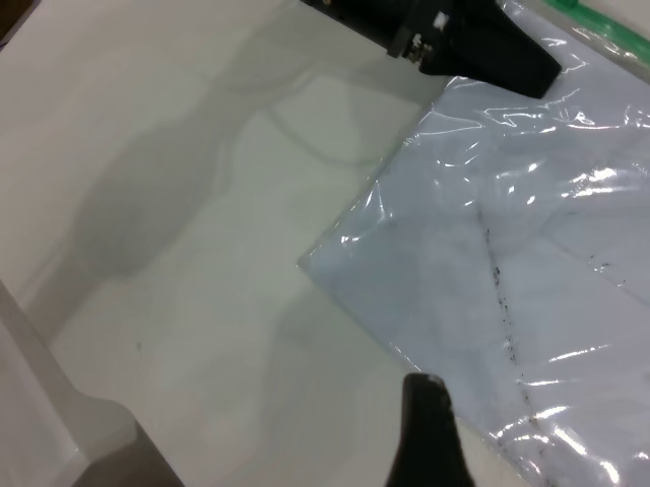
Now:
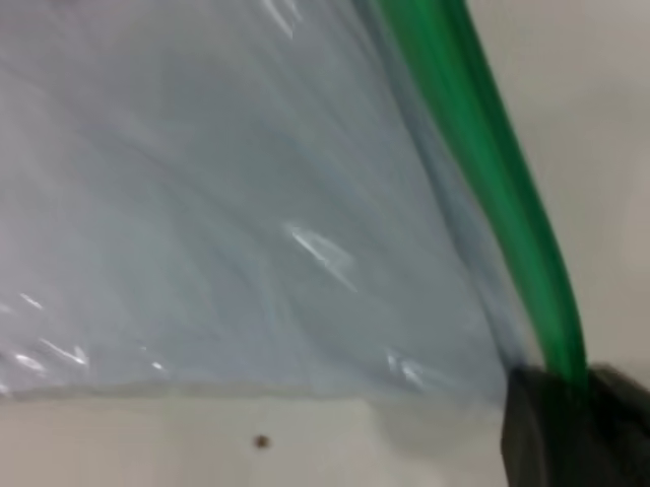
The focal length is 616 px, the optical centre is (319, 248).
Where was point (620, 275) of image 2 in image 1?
out of view
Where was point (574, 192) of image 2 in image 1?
out of view
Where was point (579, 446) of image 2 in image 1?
on the gripper
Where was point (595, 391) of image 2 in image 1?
on the gripper
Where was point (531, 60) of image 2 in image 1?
out of view
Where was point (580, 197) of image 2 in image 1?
out of view
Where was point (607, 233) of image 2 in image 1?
out of view
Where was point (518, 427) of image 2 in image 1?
on the gripper
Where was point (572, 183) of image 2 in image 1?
out of view
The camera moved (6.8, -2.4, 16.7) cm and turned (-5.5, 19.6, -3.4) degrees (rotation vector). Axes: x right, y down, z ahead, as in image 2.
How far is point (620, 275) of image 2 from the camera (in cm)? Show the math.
Same point in image 1: out of view, so can't triangulate
Estimated depth ≈ 19.0 cm
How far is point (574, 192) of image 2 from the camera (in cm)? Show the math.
Same point in image 1: out of view, so can't triangulate
Estimated depth ≈ 19.8 cm
